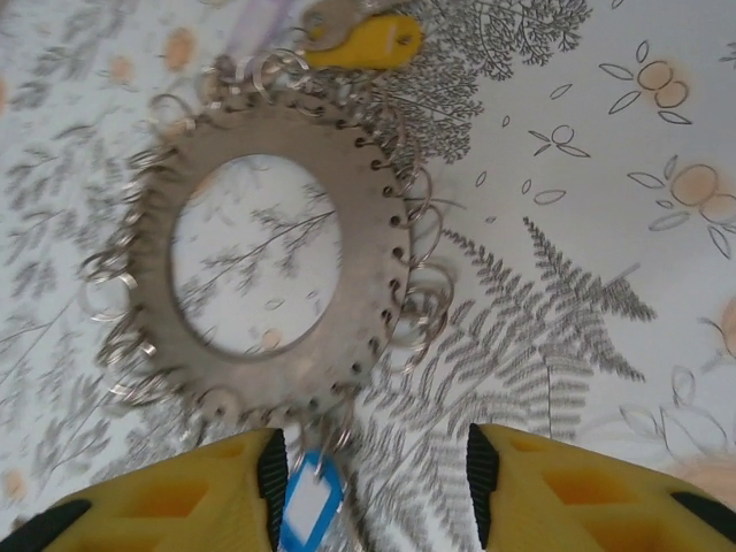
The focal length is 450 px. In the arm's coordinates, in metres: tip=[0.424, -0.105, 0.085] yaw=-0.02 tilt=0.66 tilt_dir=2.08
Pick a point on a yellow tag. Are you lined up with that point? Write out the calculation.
Yellow tag: pixel (384, 43)
Where the gripper would land if lowered vertically: (447, 399)
Error right in the image ≈ -0.017 m
Error up in the image ≈ 0.133 m
Image right, in the arm's axes = (cos(yaw), sin(yaw)) = (cos(-0.02), sin(-0.02)) = (1.000, -0.020)
Image up, in the arm's axes = (-sin(yaw), cos(yaw)) = (0.020, 1.000)
Move = error right × image right + error up × image up = -0.017 × (1.000, -0.020) + 0.133 × (0.020, 1.000) = (-0.014, 0.133) m
Target = tip + move = (0.424, -0.105) + (-0.014, 0.133) = (0.410, 0.028) m
Distance to move = √((-0.014)² + 0.133²) = 0.134 m
Lined up (within 0.02 m)? 0.134 ≥ 0.02, so no
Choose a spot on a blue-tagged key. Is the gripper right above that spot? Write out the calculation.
Blue-tagged key: pixel (315, 495)
Where the gripper would land if lowered vertically: (447, 399)
Error right in the image ≈ -0.051 m
Error up in the image ≈ -0.038 m
Image right, in the arm's axes = (cos(yaw), sin(yaw)) = (cos(-0.02), sin(-0.02)) = (1.000, -0.020)
Image up, in the arm's axes = (-sin(yaw), cos(yaw)) = (0.020, 1.000)
Move = error right × image right + error up × image up = -0.051 × (1.000, -0.020) + (-0.038) × (0.020, 1.000) = (-0.052, -0.037) m
Target = tip + move = (0.424, -0.105) + (-0.052, -0.037) = (0.372, -0.142) m
Distance to move = √((-0.052)² + (-0.037)²) = 0.064 m
Lined up (within 0.02 m)? 0.064 ≥ 0.02, so no
